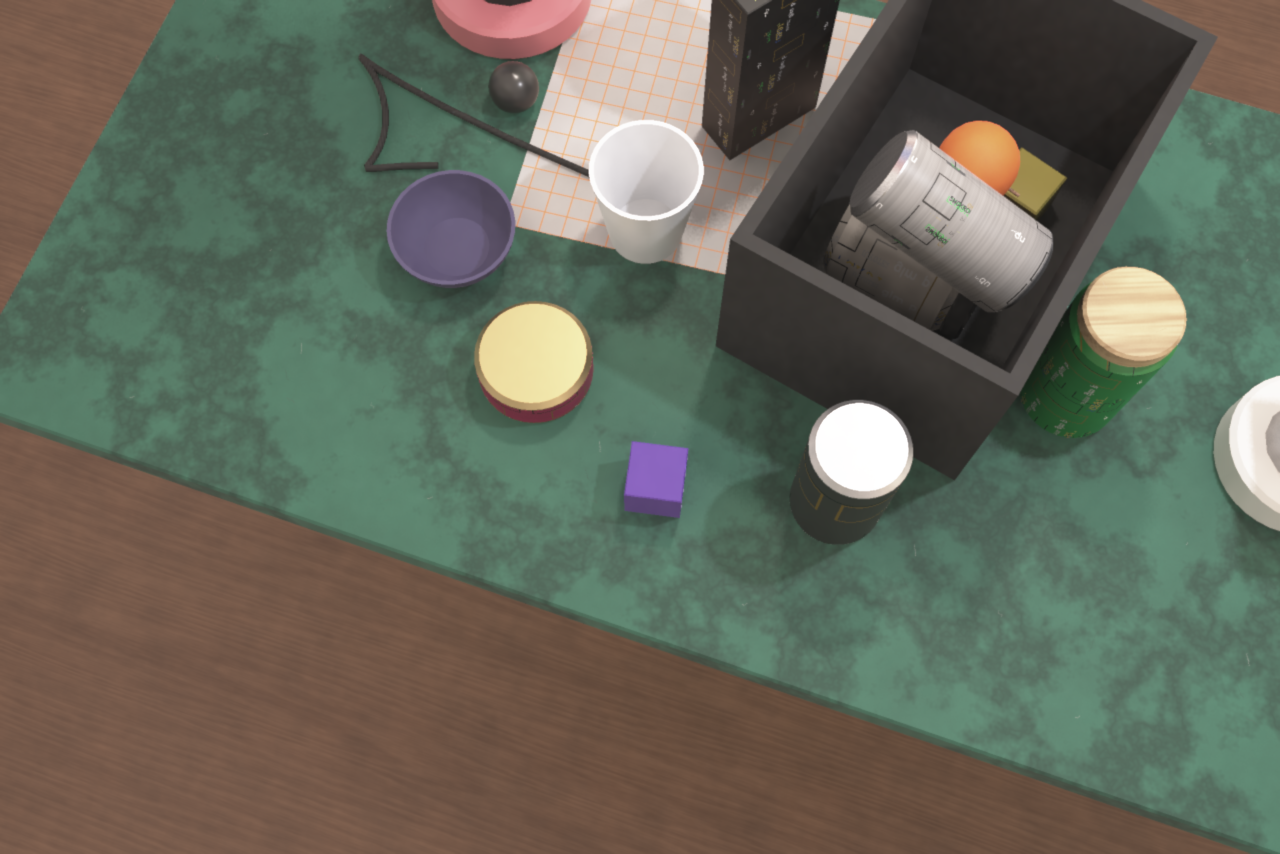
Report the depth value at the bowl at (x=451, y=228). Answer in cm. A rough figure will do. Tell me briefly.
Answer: Close to 102 cm.
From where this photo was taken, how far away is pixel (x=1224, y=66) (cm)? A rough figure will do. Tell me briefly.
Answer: I'd estimate 196 cm.
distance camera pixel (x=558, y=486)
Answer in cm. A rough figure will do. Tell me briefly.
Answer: Depth: 95 cm.
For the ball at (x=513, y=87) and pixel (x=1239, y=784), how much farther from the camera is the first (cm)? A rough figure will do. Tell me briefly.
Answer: Roughly 14 cm.
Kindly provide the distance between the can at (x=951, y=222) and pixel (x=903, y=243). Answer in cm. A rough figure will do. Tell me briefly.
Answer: 3 cm
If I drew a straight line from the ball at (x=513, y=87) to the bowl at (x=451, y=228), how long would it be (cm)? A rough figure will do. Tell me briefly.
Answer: It comes to 12 cm.
